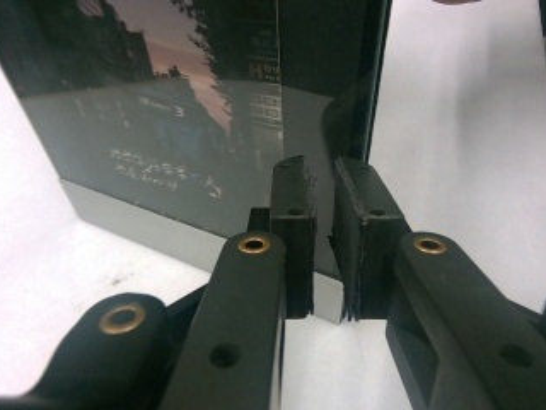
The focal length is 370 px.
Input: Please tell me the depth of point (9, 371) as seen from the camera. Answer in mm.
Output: about 171 millimetres
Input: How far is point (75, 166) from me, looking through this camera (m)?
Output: about 0.185 metres
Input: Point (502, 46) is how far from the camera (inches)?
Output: about 9.9 inches
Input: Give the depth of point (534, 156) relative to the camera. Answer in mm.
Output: about 191 millimetres
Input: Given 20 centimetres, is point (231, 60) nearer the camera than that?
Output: yep
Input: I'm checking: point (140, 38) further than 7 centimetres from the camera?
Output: yep
